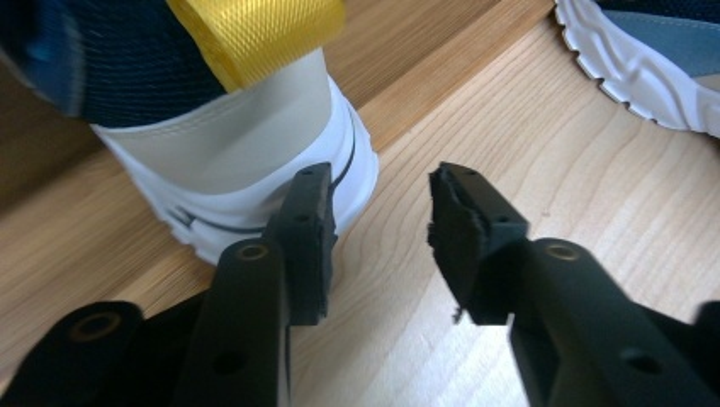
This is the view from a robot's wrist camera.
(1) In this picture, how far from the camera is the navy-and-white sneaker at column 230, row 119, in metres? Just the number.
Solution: 0.088
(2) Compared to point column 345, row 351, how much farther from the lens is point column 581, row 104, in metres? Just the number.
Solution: 0.046
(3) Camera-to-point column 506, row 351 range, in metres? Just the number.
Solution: 0.147
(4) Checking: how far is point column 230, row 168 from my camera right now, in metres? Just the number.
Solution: 0.099
